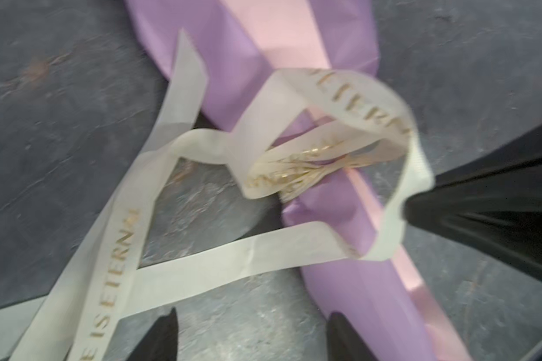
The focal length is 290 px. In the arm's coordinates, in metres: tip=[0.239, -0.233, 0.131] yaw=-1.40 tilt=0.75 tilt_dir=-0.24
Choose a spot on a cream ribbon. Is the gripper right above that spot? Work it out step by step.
Cream ribbon: pixel (102, 262)
Spot straight below the gripper: (182, 280)
Error right in the image ≈ -0.051 m
Error up in the image ≈ 0.014 m
Image right, in the arm's axes = (cos(yaw), sin(yaw)) = (cos(-1.40), sin(-1.40)) = (0.170, -0.985)
Image up, in the arm's axes = (-sin(yaw), cos(yaw)) = (0.985, 0.170)
Move = error right × image right + error up × image up = -0.051 × (0.170, -0.985) + 0.014 × (0.985, 0.170) = (0.005, 0.053) m
Target = tip + move = (0.239, -0.233) + (0.005, 0.053) = (0.244, -0.180) m
Distance to move = √(0.005² + 0.053²) = 0.053 m
Lined up (within 0.02 m)? 0.053 ≥ 0.02, so no
